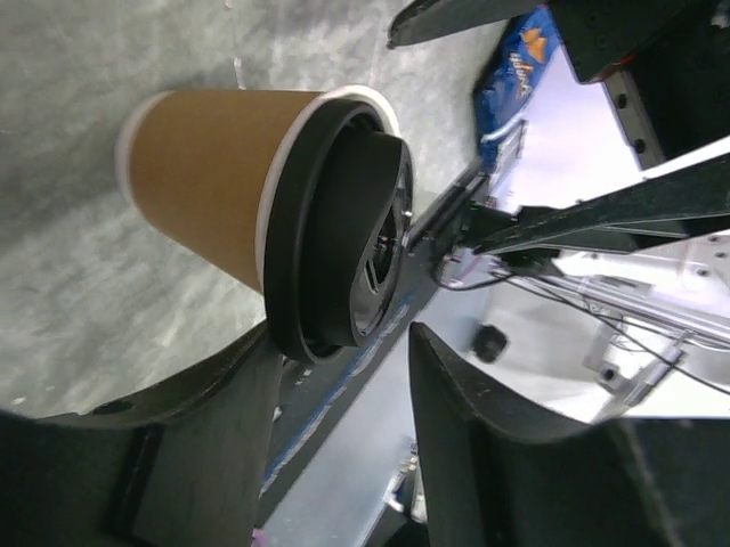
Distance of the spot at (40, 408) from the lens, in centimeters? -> 18.6 cm
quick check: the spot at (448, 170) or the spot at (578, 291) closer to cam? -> The spot at (448, 170)
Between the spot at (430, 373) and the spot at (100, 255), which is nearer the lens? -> The spot at (430, 373)
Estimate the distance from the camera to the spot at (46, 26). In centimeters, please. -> 14.5 cm
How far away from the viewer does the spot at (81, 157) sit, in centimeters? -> 16.7 cm
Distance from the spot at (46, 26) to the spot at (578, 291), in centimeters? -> 92.6 cm
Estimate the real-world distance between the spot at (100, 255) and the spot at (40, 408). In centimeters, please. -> 6.9 cm
